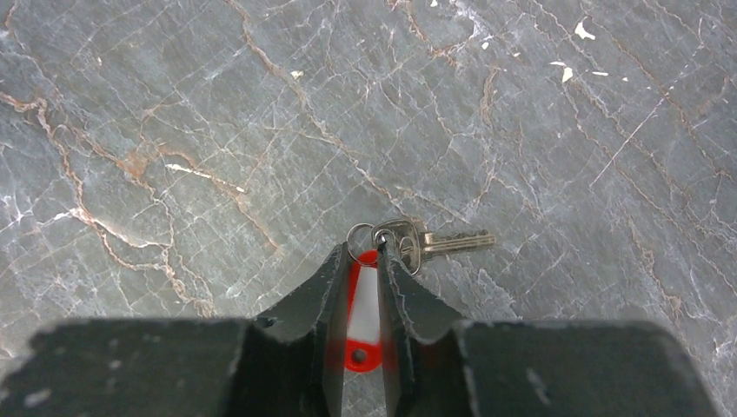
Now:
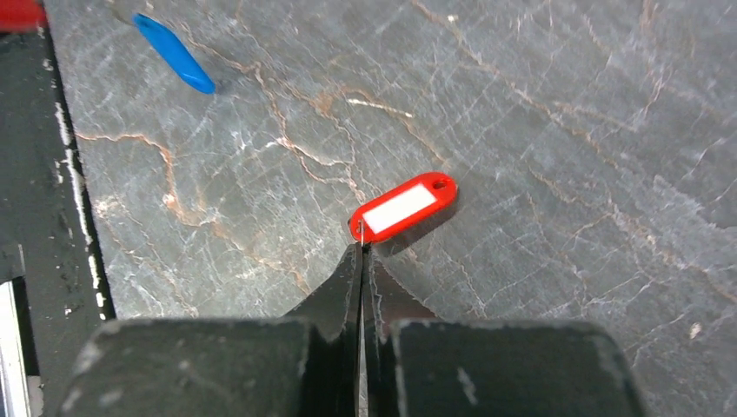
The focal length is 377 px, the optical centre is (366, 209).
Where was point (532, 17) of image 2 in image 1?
[381, 86]
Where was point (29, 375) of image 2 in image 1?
out of view
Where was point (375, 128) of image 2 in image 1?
[199, 203]
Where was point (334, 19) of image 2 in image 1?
[152, 54]
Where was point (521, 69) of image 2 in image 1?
[366, 144]
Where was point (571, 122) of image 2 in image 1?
[410, 208]
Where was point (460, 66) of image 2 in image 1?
[301, 134]
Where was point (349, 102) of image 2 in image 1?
[169, 167]
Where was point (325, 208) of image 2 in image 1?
[134, 301]
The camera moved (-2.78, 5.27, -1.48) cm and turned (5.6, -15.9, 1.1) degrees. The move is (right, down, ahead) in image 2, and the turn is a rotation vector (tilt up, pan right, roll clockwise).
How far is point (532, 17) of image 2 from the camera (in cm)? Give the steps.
Same point in image 1: (381, 86)
Lens distortion: small
With the camera's turn undone = (381, 86) rotated by (-5.6, 15.9, -1.1) degrees = (486, 120)
Parallax in y = 120 - 17 = 103 px
Pixels from centre = 120 - 209 = -89 px
Depth = (focal length * move down - pixels from centre * move ahead) / parallax = (377 * 5.27 - (-89) * (-1.48)) / 103 = (1986.79 - 131.72) / 103 = 1855.07 / 103 = 18.0 cm
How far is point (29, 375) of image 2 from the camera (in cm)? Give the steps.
Same point in image 1: out of view, so can't triangulate
Estimated depth ~ 18.0 cm
